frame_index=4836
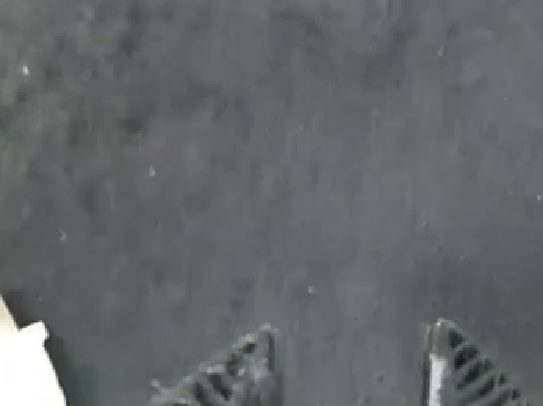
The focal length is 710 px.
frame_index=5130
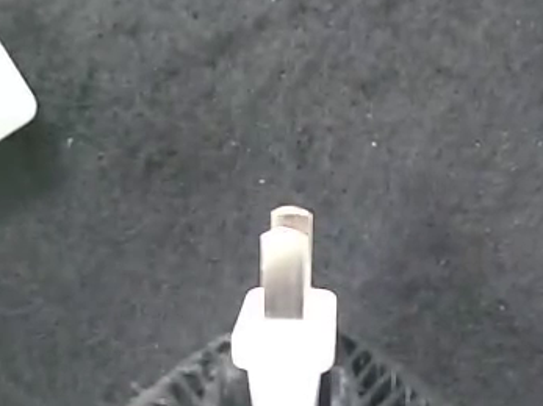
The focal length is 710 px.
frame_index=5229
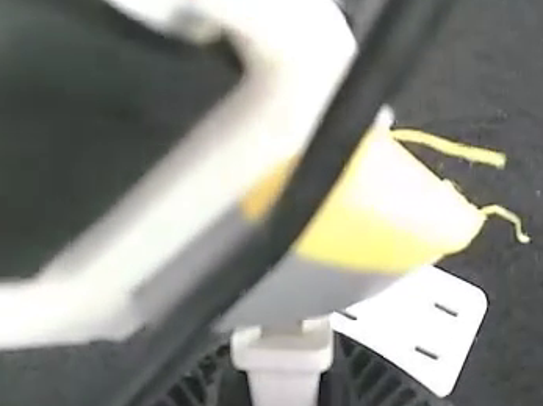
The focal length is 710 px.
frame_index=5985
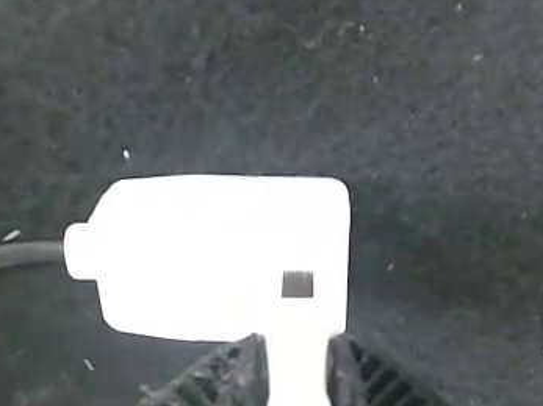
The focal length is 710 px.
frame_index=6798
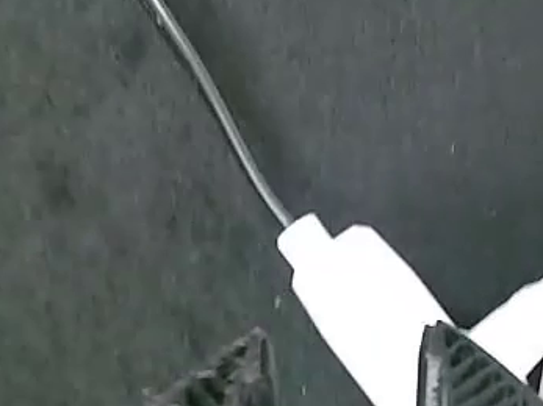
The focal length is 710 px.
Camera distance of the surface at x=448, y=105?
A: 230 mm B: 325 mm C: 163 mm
C
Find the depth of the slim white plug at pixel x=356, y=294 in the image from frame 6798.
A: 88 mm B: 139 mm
B
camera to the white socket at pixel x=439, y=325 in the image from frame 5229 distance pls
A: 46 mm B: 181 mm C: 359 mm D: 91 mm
B
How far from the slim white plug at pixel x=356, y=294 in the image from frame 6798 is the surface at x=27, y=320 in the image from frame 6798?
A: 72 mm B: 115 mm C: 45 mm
A
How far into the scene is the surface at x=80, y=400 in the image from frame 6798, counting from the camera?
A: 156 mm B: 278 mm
A
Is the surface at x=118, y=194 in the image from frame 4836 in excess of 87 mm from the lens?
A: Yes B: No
A
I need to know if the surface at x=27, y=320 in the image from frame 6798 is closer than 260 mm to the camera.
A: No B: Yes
B
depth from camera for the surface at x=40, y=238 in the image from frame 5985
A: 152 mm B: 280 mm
A
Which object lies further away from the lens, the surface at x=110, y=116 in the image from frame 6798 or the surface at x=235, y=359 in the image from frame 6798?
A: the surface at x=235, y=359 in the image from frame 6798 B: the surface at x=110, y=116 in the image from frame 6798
B
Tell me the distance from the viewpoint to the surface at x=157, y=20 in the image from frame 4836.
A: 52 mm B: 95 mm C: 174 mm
C
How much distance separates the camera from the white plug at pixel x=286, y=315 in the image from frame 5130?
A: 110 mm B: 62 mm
A
